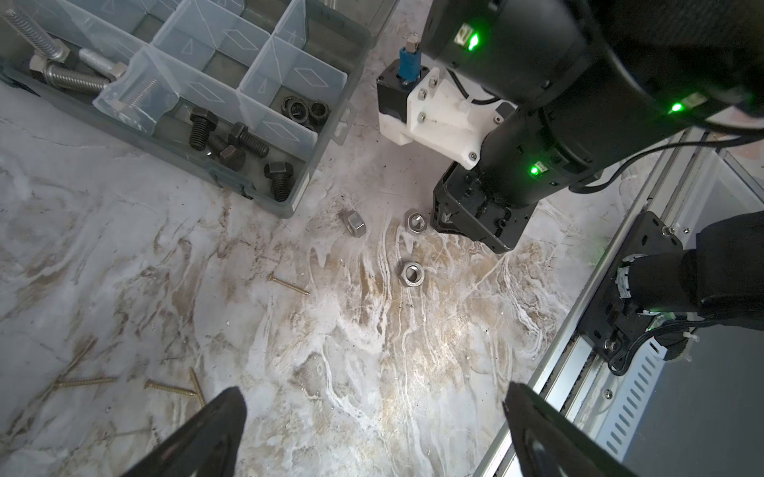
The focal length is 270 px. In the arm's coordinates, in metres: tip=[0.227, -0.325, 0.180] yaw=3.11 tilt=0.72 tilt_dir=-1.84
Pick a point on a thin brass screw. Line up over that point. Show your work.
Thin brass screw: at (271, 277)
Going straight down, the gripper lands at: (338, 350)
Gap right in the image ≈ -0.065 m
Gap up in the image ≈ 0.063 m
Image right, in the arm's axes = (cos(yaw), sin(yaw)) = (cos(3.11), sin(3.11)) = (-1.000, 0.032)
Image up, in the arm's axes = (-sin(yaw), cos(yaw)) = (-0.032, -1.000)
Move = gap right × image right + gap up × image up = -0.065 × (-1.000, 0.032) + 0.063 × (-0.032, -1.000) = (0.063, -0.065) m
New position = tip + move = (0.227, -0.325) + (0.063, -0.065) = (0.290, -0.390) m
Length of the move = √(0.063² + (-0.065)²) = 0.091 m
Already lined up (within 0.02 m)? 0.091 ≥ 0.02, so no
